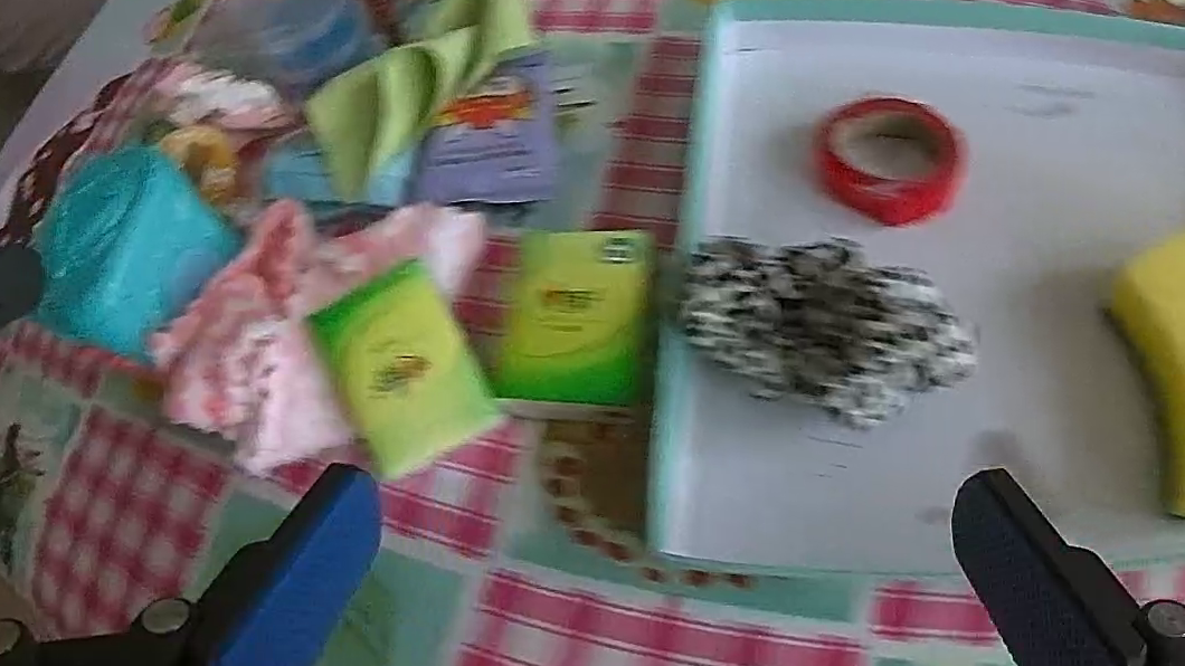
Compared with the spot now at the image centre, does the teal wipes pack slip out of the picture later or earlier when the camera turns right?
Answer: earlier
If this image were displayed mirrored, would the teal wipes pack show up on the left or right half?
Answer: right
